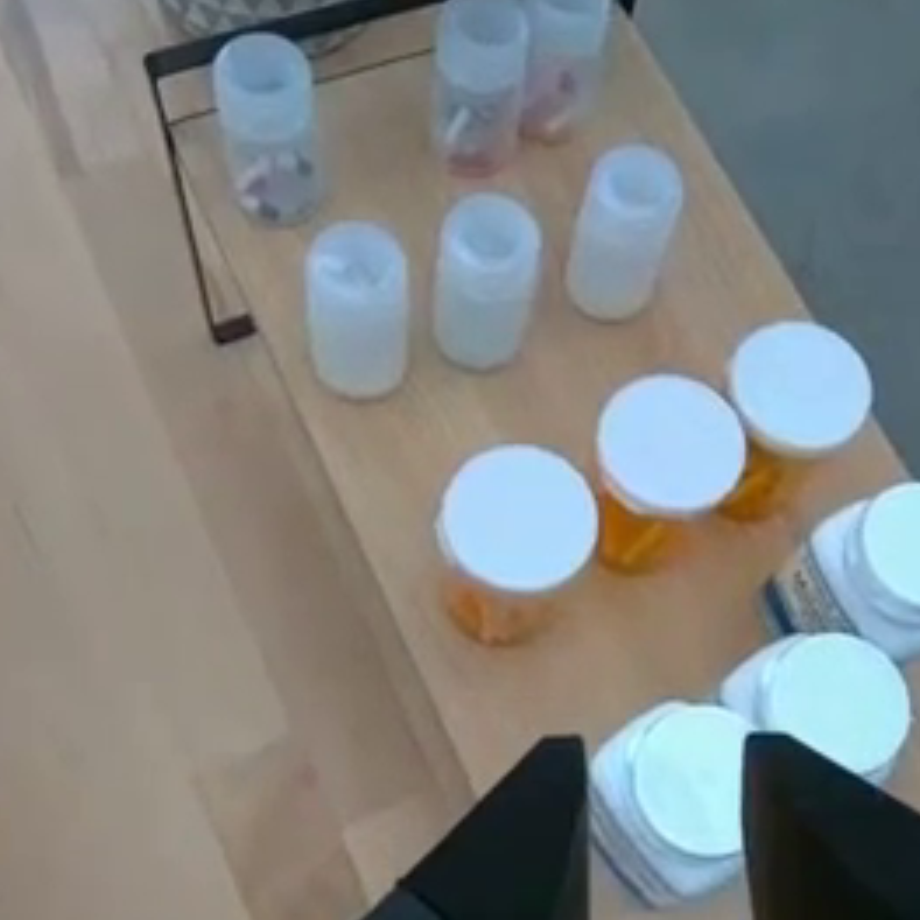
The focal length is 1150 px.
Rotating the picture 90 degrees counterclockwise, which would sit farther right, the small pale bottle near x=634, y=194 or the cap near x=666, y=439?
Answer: the cap
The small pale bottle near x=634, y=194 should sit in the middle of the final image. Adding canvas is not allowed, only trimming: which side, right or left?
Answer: left
